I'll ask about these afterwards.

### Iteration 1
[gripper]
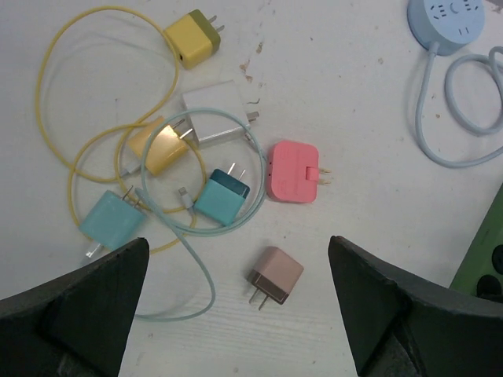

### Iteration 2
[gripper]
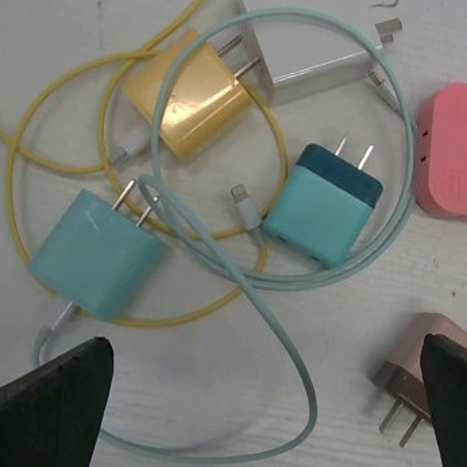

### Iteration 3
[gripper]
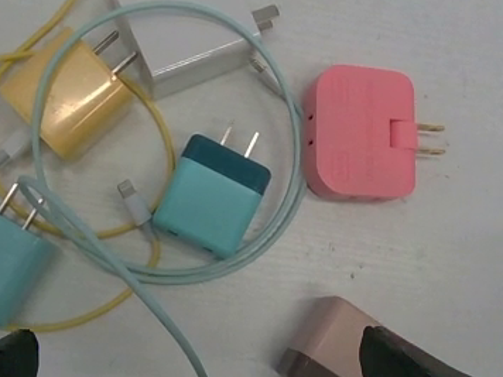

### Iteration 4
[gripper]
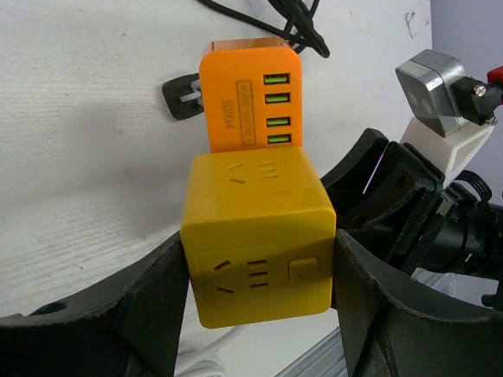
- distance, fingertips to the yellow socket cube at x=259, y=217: 30 millimetres
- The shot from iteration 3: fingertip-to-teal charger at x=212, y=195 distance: 105 millimetres
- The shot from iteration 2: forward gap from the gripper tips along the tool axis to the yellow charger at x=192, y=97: 120 millimetres
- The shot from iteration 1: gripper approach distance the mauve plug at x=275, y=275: 58 millimetres
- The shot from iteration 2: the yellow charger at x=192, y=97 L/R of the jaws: left
